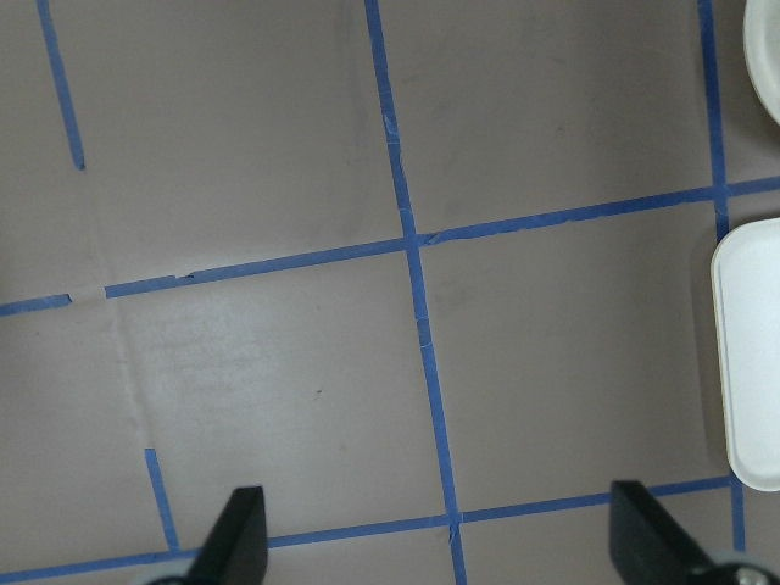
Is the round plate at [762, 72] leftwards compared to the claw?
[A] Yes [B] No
[B]

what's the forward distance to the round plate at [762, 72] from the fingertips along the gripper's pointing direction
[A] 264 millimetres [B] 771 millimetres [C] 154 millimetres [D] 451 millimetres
[A]

